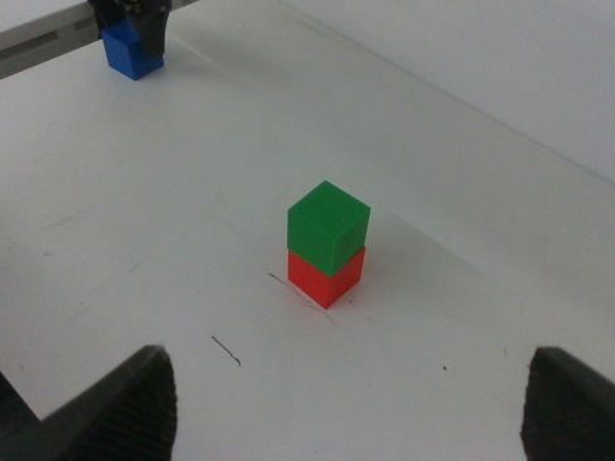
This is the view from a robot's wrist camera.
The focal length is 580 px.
How far ahead of the fingertips, in the direction they point, is the green cube seen at (329, 215)?
[A] 26 in
[B] 14 in
Answer: [B]
